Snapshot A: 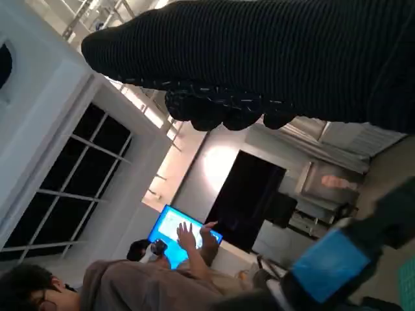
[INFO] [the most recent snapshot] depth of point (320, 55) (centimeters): 6.1
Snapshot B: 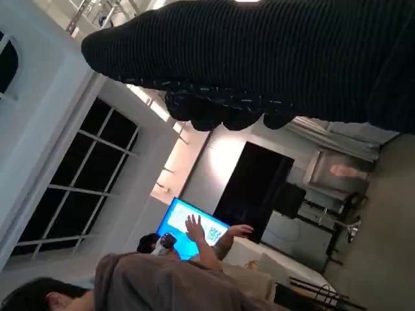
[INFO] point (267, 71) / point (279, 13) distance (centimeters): 1.4
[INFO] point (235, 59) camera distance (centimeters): 6.9
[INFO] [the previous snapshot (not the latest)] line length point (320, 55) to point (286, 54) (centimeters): 0.8
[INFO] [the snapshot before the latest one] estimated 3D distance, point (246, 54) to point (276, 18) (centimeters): 1.1
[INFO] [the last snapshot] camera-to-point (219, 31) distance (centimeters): 6.9
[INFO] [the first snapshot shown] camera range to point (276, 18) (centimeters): 6.3
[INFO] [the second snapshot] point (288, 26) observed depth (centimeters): 6.3
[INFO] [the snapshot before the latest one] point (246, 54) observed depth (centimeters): 6.5
